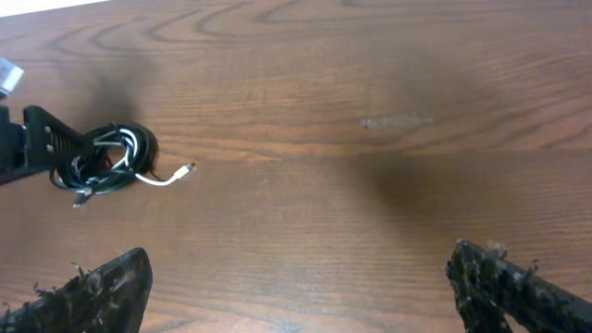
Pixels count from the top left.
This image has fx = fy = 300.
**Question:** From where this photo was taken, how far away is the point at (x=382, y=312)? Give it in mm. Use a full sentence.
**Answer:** From the viewpoint of this photo, the point at (x=382, y=312) is 283 mm away.

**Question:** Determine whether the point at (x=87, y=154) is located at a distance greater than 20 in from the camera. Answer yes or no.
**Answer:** No.

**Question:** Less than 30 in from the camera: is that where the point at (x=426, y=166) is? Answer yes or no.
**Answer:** Yes.

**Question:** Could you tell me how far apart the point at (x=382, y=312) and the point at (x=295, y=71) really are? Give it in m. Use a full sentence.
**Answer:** The point at (x=382, y=312) and the point at (x=295, y=71) sit about 0.310 m from each other.

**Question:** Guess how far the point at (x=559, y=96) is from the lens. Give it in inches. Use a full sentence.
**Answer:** From the viewpoint of this photo, the point at (x=559, y=96) is 13.1 in away.

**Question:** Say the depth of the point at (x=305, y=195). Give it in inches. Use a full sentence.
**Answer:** The z-distance from the camera to the point at (x=305, y=195) is 13.5 in.

